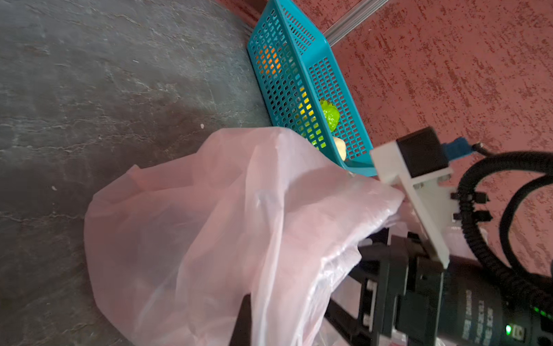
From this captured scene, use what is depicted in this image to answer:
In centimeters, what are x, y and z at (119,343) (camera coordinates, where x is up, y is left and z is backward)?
(-11.2, 11.1, -15.4)

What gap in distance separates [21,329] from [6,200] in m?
0.074

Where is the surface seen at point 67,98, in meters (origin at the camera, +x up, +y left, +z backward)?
(0.059, 0.177, -0.181)

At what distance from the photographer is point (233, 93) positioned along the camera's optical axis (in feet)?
1.249

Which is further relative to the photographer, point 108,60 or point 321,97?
point 321,97

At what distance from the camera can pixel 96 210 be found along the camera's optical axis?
0.554 feet

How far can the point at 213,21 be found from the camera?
16.29 inches

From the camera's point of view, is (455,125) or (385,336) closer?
(385,336)

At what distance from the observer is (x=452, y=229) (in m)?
0.183

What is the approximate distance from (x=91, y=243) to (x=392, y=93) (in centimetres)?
70.1

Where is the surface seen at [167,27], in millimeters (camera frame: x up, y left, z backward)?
(189, 153, -310)

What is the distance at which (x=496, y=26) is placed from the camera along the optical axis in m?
0.535

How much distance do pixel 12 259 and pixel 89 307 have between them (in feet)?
0.176

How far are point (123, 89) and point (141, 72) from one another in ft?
0.118

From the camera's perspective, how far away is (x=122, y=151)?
0.663ft

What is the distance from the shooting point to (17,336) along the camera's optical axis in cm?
11.9

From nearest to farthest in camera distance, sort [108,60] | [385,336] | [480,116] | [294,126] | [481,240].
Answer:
[385,336] → [481,240] → [108,60] → [294,126] → [480,116]

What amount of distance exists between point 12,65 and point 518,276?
14.82 inches

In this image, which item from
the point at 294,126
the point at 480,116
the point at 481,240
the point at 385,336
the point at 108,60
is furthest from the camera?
the point at 480,116

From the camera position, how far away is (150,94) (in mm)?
249

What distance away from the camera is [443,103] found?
1.925 ft

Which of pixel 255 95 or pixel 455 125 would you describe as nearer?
pixel 255 95

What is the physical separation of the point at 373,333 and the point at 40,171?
0.244 metres
